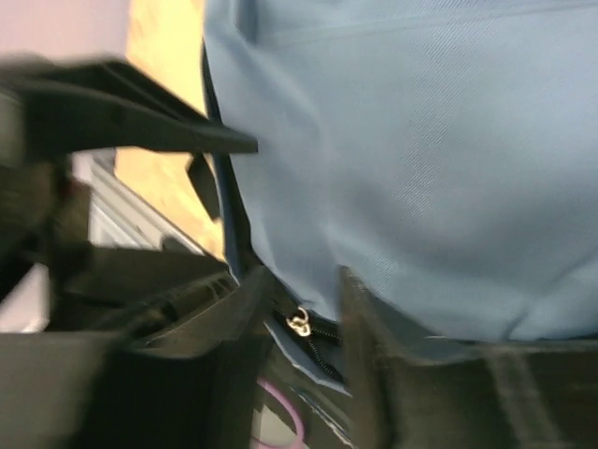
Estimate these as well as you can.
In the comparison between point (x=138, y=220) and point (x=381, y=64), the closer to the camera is point (x=381, y=64).
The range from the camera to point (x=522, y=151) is 15 cm.
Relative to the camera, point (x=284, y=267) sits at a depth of 21 cm.
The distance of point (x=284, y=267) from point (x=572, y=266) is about 15 cm.
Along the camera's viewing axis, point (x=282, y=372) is 39 cm out.
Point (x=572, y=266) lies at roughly 17 cm from the camera.
